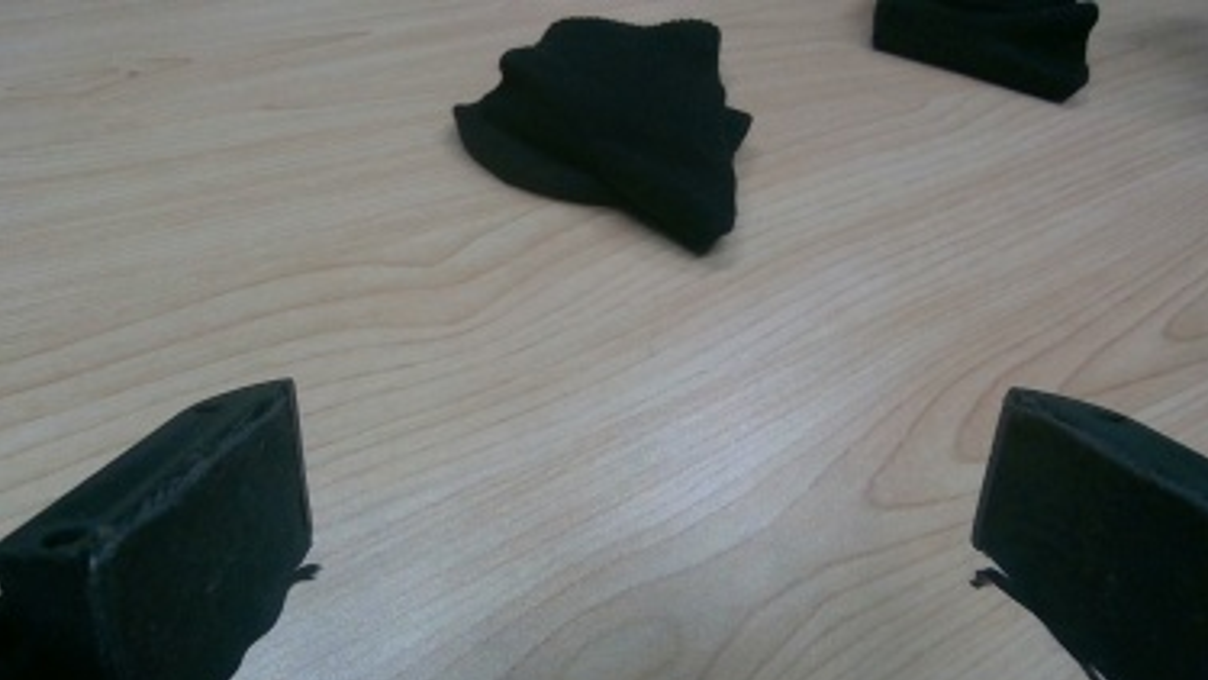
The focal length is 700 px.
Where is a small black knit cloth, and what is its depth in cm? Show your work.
Pixel: (604, 127)
Endpoints: (499, 63), (735, 150)
Size in the image = sqrt((735 - 499)**2 + (150 - 63)**2) = 252 px
Real size ~ 7.9 cm
Depth = focal length * real size / size in the image = 700 * 7.9 / 252 = 21.9 cm
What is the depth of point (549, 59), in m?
0.218
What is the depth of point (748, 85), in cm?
28.3
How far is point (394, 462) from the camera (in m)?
0.149
